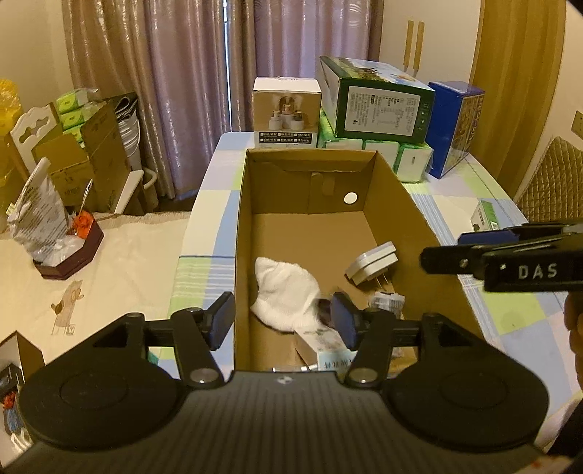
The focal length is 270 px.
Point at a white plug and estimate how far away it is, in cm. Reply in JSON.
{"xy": [372, 264], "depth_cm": 33.6}
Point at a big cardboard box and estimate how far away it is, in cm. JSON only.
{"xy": [321, 233], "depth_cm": 45.4}
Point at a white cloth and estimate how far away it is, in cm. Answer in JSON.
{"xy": [288, 292], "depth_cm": 31.9}
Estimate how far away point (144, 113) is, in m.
1.311
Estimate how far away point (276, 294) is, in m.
0.321
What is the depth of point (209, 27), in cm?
109.0
